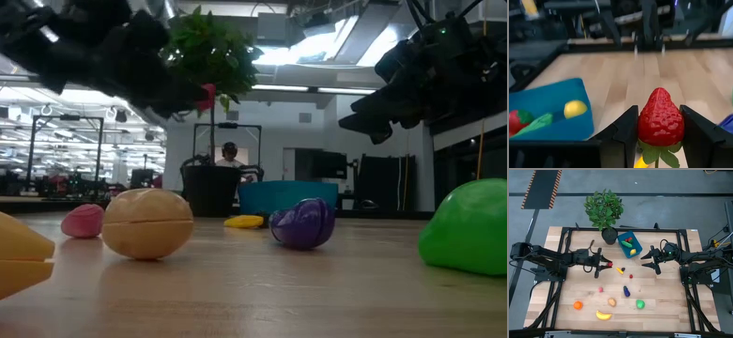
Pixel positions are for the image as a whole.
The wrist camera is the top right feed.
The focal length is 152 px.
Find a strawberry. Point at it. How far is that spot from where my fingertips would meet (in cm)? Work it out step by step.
Where the fingertips would meet: at (656, 111), depth ≈ 11.0 cm
Strawberry: at (660, 118), depth ≈ 8.3 cm
Ahead = object depth − fingertip depth = 8.3 − 11.0 = -2.7 cm
Right of the fingertips ≈ 0.0 cm
Down from the fingertips ≈ -0.1 cm
Total distance = √(ahead² + right² + down²) = √((-2.7)² + 0.0² + (-0.1)²) = 2.7 cm
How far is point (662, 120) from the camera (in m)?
0.083
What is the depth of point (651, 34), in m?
0.269
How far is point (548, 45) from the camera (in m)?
3.099
